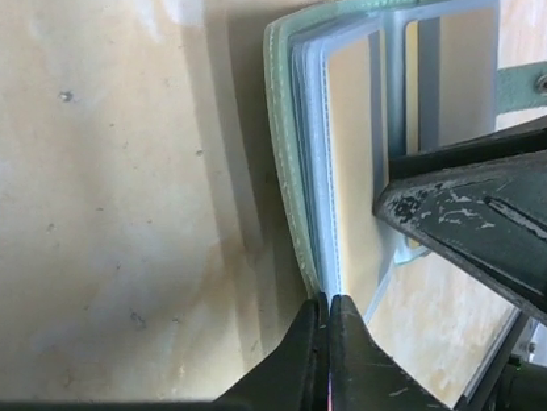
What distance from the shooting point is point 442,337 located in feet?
1.039

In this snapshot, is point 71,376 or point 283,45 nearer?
point 71,376

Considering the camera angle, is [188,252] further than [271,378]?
Yes

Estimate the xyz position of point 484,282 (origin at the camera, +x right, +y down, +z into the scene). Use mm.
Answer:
(70, 25, 181)

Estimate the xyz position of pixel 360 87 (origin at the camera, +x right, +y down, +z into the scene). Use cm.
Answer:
(2.5, -3.4, 16.3)

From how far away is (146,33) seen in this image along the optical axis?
0.391 feet

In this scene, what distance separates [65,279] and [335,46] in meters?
0.085

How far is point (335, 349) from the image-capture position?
0.343 feet

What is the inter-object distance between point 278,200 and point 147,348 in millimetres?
57

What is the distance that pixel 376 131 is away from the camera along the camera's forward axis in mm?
179

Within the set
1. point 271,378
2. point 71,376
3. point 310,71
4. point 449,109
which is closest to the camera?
point 271,378

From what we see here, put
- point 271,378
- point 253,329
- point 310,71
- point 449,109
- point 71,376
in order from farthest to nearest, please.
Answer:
point 449,109 > point 253,329 > point 310,71 > point 71,376 > point 271,378

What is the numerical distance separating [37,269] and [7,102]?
2.9cm

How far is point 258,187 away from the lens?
0.511 ft

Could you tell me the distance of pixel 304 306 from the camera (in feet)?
0.439

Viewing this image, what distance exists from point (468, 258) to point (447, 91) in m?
0.072

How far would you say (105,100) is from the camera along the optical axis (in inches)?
4.45

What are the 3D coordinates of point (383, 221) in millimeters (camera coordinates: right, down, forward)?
(37, 6, 190)

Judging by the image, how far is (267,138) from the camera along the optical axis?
157mm

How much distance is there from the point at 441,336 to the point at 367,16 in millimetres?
207

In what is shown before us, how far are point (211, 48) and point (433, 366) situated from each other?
0.782 ft

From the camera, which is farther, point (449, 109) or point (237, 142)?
point (449, 109)

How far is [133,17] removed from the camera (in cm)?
11.6
